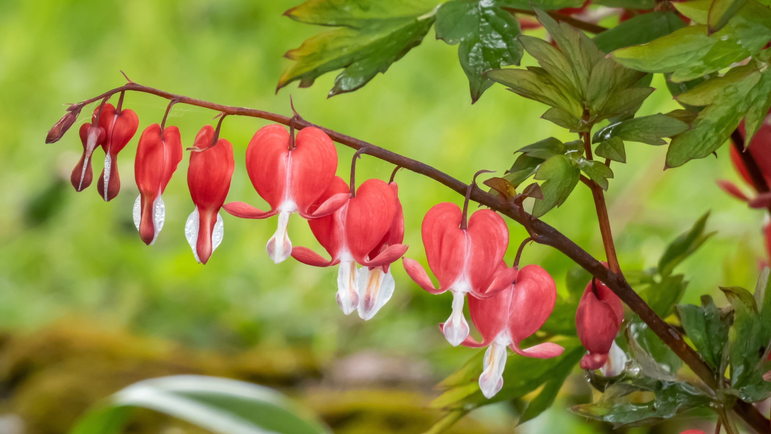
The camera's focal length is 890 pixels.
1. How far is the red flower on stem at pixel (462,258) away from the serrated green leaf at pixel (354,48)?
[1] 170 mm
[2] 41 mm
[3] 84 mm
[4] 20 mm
[3] 84 mm
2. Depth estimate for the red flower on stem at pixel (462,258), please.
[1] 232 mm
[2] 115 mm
[1] 232 mm
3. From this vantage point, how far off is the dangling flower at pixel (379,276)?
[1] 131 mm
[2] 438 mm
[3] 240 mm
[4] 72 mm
[3] 240 mm
